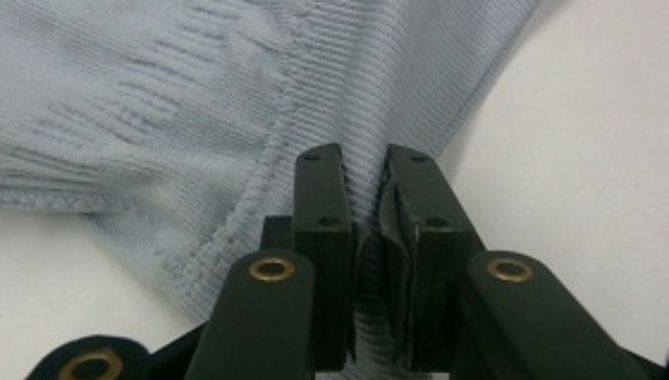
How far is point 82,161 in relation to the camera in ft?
0.341

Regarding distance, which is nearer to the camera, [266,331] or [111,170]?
[266,331]

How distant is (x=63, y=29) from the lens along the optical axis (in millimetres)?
120

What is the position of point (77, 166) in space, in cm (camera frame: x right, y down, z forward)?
(-5.2, -0.5, 10.4)

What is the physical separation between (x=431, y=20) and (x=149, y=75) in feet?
0.204

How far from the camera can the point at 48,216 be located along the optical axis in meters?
0.121

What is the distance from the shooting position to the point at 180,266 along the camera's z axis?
3.95 inches

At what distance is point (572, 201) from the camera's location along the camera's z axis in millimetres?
110

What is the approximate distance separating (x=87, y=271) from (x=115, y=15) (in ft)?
0.197

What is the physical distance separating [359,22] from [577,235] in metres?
0.062

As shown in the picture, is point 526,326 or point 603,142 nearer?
point 526,326

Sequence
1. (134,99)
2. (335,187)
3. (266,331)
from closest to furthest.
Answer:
(266,331), (335,187), (134,99)

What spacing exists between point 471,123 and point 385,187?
0.030 m

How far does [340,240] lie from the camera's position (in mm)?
77

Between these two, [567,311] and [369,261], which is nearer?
[567,311]

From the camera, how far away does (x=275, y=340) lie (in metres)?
0.060

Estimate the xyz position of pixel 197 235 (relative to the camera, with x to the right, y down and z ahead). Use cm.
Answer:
(-2.7, 0.9, 10.2)

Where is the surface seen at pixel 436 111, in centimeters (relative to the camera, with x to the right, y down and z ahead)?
(2.1, -1.6, 10.9)

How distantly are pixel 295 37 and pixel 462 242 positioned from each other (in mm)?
59

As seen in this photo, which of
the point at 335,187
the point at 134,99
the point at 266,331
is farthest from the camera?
the point at 134,99

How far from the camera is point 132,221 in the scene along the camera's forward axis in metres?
0.107

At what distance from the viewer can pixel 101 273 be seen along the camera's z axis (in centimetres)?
11.3

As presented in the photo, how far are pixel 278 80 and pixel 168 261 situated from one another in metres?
0.043
